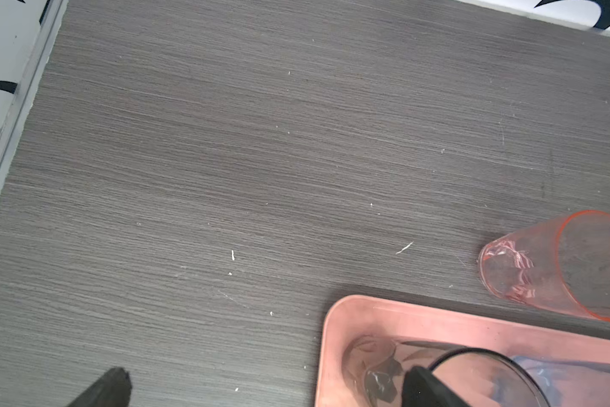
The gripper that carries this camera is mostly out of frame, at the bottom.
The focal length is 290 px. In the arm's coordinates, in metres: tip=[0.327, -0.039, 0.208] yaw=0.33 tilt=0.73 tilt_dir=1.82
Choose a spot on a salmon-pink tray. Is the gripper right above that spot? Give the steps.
Salmon-pink tray: at (360, 315)
Going straight down, the gripper lands at: (246, 330)
Gap right in the picture ≈ 0.115 m
Gap up in the picture ≈ 0.012 m
Picture right, in the arm's axes = (cos(yaw), sin(yaw)) = (cos(0.33), sin(0.33)) = (0.946, 0.324)
Picture up, in the arm's axes = (-sin(yaw), cos(yaw)) = (-0.324, 0.946)
Move = gap right × picture right + gap up × picture up = 0.115 × (0.946, 0.324) + 0.012 × (-0.324, 0.946) = (0.105, 0.049) m
New position = tip + move = (0.327, -0.039) + (0.105, 0.049) = (0.432, 0.010) m
Distance to move = √(0.105² + 0.049²) = 0.116 m
Lined up (within 0.02 m)? 0.116 ≥ 0.02, so no
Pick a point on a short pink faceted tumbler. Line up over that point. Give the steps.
Short pink faceted tumbler: at (548, 269)
Going straight down, the gripper lands at: (246, 330)
Gap right in the picture ≈ 0.244 m
Gap up in the picture ≈ 0.048 m
Picture right, in the arm's axes = (cos(yaw), sin(yaw)) = (cos(0.33), sin(0.33)) = (0.946, 0.324)
Picture up, in the arm's axes = (-sin(yaw), cos(yaw)) = (-0.324, 0.946)
Move = gap right × picture right + gap up × picture up = 0.244 × (0.946, 0.324) + 0.048 × (-0.324, 0.946) = (0.215, 0.124) m
New position = tip + move = (0.327, -0.039) + (0.215, 0.124) = (0.542, 0.085) m
Distance to move = √(0.215² + 0.124²) = 0.248 m
Lined up before moving (within 0.02 m)? 0.248 ≥ 0.02, so no
